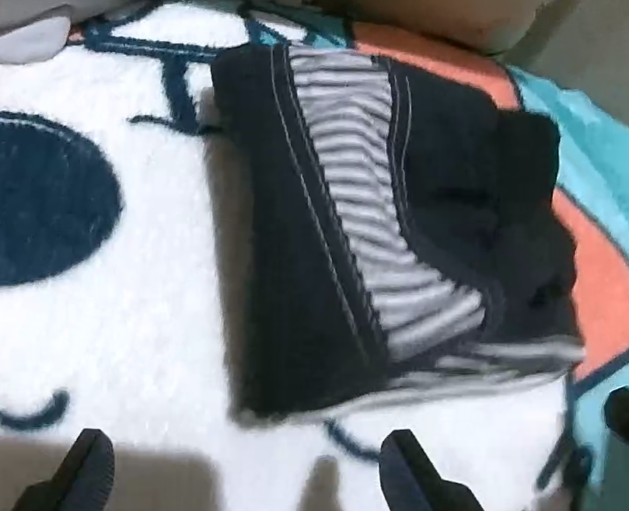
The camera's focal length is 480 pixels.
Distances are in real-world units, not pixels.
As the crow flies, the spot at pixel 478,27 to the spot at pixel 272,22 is 15.5 cm.
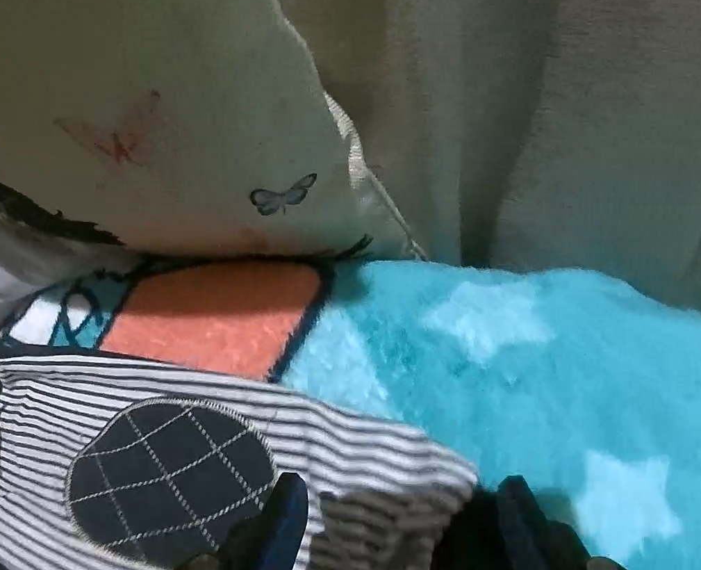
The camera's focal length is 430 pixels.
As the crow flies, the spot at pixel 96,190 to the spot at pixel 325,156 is 10.1 cm.
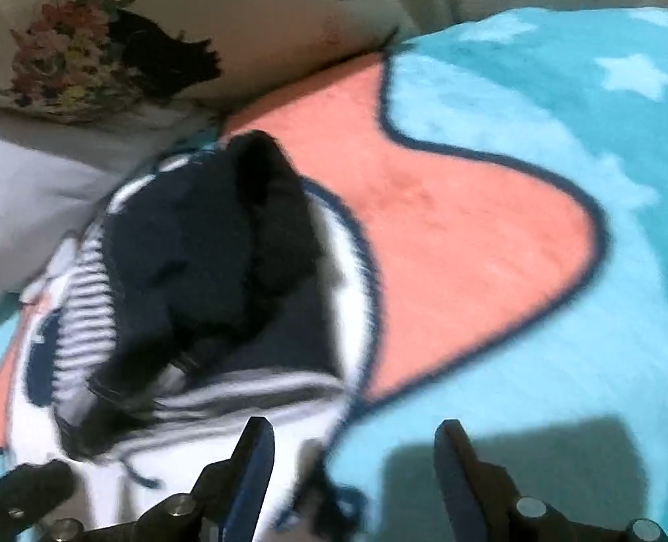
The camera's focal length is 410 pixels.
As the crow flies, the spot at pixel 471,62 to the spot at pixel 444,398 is 21.1 cm.
